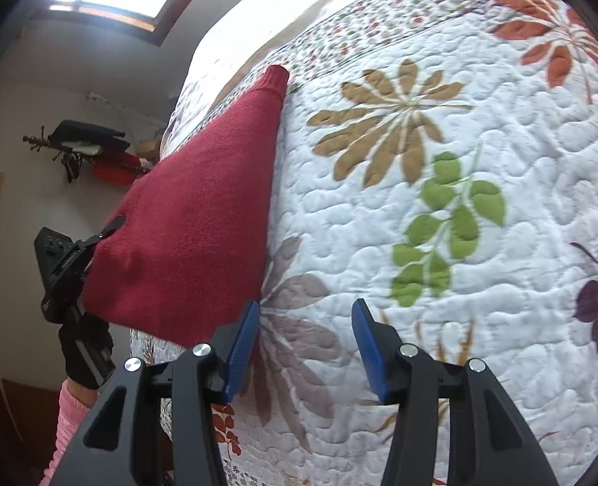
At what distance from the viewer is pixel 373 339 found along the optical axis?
8.4 cm

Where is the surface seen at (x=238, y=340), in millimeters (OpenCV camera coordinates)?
(-24, 38, 86)

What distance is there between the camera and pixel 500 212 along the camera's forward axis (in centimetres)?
9.6

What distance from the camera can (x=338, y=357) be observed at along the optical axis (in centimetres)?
14.8

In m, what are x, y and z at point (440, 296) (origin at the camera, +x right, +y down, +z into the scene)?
(0.078, 0.029, 0.114)

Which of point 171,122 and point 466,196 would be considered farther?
point 171,122

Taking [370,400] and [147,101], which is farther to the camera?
[147,101]

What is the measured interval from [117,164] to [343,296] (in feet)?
7.432

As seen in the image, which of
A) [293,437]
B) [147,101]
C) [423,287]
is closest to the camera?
[423,287]

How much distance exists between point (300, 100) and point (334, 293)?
213 mm

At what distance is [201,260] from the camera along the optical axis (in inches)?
7.16

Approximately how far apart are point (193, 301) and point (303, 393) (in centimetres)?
11.4

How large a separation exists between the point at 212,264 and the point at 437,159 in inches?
7.12

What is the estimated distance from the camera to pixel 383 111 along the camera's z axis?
0.164m

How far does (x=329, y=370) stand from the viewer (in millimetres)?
151

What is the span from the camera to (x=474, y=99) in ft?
0.366

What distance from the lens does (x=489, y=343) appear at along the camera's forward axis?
87mm
